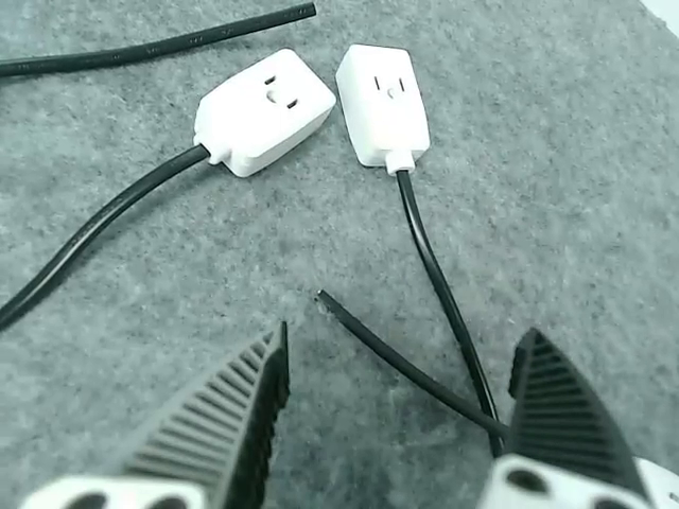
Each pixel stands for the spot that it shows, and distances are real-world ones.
The spot at [29, 474] lies at a distance from the spot at [35, 265] of about 5.8 cm.
The camera is separated from the spot at [193, 82] by 18.4 cm.
In the real scene, the spot at [492, 15] and the spot at [553, 69] are separated by 4.6 cm, point to point.
